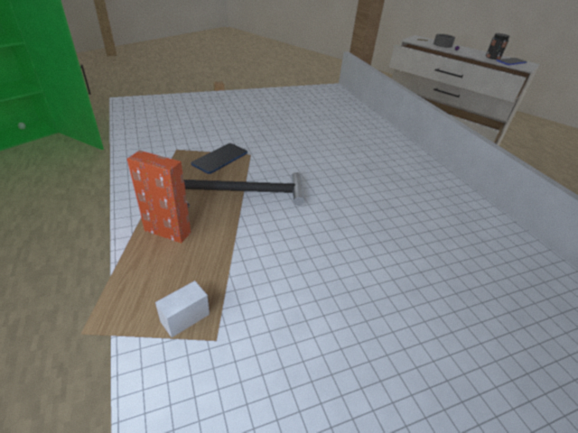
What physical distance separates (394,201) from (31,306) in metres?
1.310

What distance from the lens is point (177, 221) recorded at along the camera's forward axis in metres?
0.707

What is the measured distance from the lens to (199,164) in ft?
3.176

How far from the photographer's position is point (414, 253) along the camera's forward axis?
2.543 feet

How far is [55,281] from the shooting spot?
4.538ft

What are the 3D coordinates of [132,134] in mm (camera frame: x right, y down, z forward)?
(-475, -248, 1084)

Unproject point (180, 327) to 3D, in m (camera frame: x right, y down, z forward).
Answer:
(-0.177, 0.180, 0.581)

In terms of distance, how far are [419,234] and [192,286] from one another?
1.713 ft

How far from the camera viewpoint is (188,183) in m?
0.874

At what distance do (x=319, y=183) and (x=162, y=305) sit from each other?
53.4 cm

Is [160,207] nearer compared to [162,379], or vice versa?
[162,379]

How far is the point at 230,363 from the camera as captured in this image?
0.556 meters

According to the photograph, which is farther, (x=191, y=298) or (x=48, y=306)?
(x=48, y=306)

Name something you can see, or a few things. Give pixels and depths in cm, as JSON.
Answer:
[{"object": "phone", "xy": [219, 158], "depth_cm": 100.0}, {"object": "block", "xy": [182, 308], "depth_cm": 56.2}, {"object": "box", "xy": [160, 195], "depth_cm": 67.9}, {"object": "hammer", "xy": [252, 187], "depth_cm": 88.6}]

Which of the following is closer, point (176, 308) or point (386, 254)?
point (176, 308)

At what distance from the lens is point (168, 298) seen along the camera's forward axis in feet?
1.889

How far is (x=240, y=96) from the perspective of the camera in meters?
1.379

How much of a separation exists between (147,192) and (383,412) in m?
0.551
